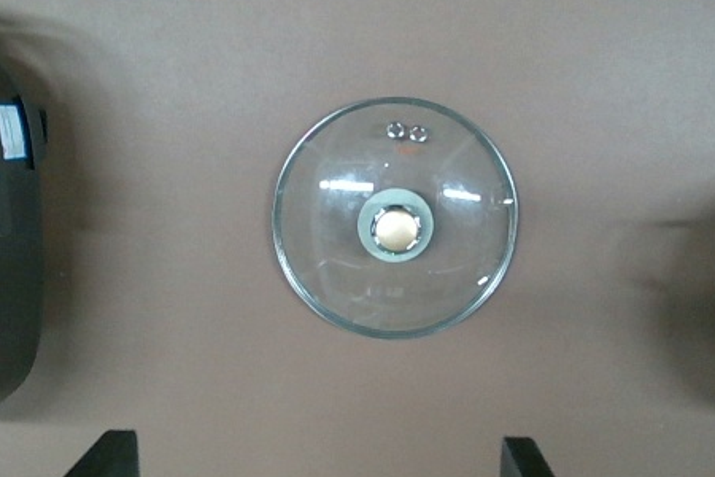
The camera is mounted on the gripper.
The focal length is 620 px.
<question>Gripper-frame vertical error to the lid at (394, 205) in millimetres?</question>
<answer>Up by 56 mm.</answer>
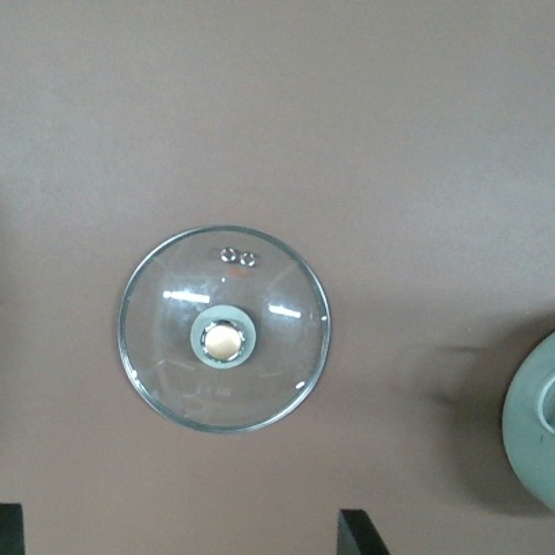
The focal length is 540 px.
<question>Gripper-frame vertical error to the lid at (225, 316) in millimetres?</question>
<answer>Up by 48 mm.</answer>
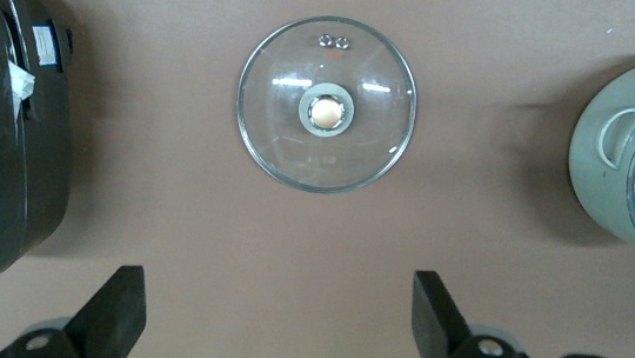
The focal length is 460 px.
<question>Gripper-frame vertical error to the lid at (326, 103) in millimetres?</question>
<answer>Up by 52 mm.</answer>
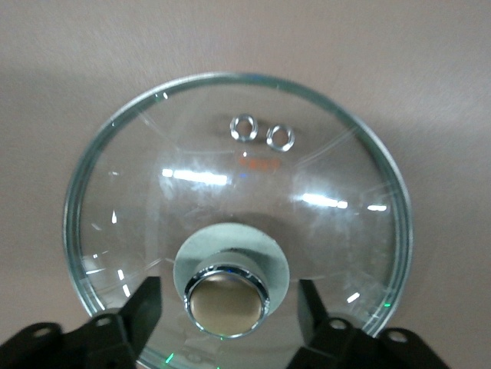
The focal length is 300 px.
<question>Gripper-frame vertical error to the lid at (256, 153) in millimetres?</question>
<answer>Up by 82 mm.</answer>
